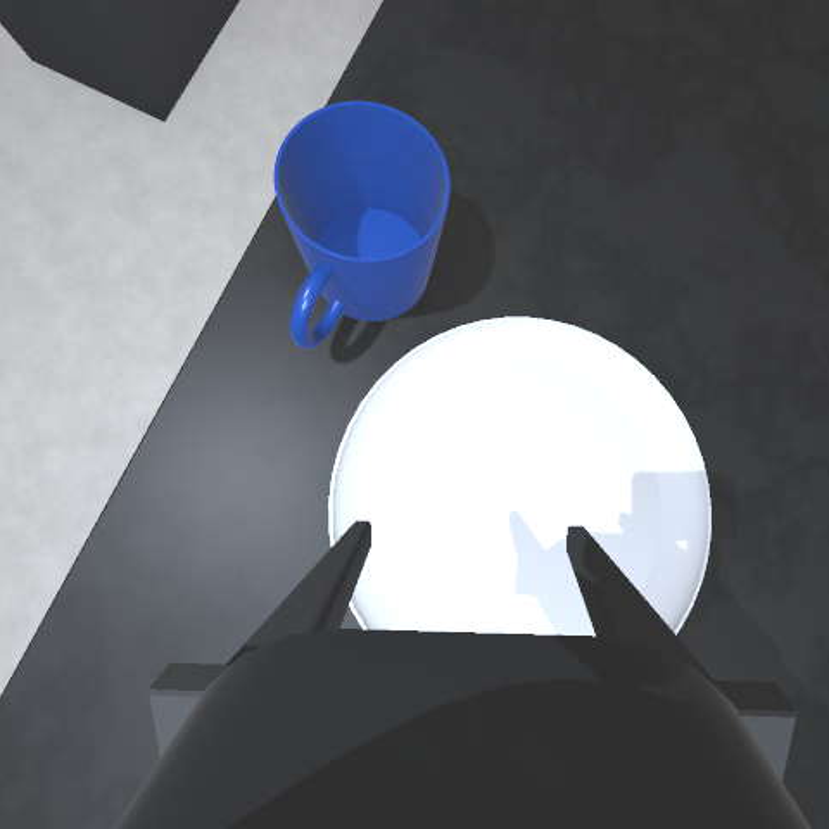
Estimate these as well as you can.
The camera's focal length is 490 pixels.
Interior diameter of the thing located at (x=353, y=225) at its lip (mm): 85 millimetres
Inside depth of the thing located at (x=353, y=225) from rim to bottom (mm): 94 millimetres
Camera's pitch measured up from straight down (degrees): 8°
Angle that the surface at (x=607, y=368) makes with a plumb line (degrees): 61°
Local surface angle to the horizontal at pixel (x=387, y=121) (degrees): 89°
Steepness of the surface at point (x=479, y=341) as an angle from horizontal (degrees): 31°
